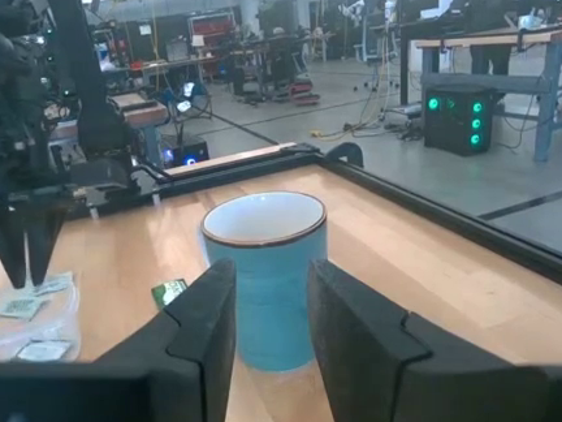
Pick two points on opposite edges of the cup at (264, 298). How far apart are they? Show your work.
True size ≈ 14.1 cm
Endpoints: (264, 193), (264, 369)
Size in pixels = 369 - 193 = 176 px
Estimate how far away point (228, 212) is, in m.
0.334
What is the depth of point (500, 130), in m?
3.464
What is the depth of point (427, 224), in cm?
51.6
